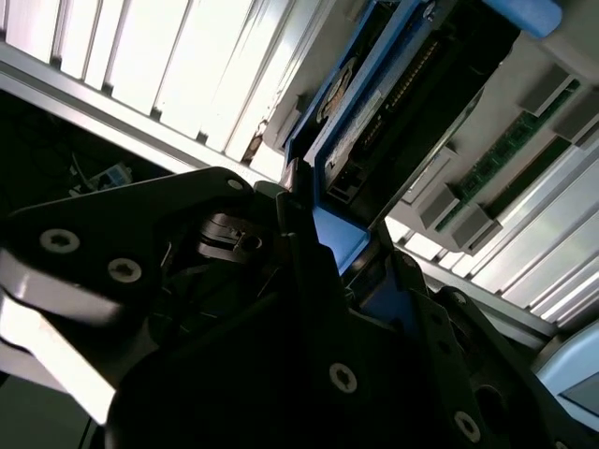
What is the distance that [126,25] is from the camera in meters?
0.261

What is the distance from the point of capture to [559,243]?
0.335m

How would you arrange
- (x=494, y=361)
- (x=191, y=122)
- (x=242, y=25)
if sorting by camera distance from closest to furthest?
(x=494, y=361) < (x=242, y=25) < (x=191, y=122)

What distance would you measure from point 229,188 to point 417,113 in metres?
0.065

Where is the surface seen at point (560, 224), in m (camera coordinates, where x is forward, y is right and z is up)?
(0.324, 0.232, -0.001)

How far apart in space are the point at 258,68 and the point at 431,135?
0.189 metres

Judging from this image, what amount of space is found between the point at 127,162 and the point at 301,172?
1206 millimetres

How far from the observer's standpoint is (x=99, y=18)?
0.851 feet

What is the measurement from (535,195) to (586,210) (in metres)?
0.049

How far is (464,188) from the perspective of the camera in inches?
11.37

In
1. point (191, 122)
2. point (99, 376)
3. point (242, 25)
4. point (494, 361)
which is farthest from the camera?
point (191, 122)

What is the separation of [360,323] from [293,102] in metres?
0.220

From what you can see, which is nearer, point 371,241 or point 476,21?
point 476,21

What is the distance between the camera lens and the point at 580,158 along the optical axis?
29.4 cm

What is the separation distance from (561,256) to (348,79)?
11.31 inches

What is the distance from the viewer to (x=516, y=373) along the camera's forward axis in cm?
9.6

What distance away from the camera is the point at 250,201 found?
0.114 m

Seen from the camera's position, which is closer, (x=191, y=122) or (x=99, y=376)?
(x=99, y=376)

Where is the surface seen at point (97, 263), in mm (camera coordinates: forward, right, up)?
(67, -36, -7)

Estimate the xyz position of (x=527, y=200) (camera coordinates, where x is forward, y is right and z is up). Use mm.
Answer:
(315, 197, 19)

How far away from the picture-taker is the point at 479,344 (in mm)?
106

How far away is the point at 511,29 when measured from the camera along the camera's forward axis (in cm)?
10.6

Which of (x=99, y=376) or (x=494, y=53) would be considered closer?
(x=99, y=376)
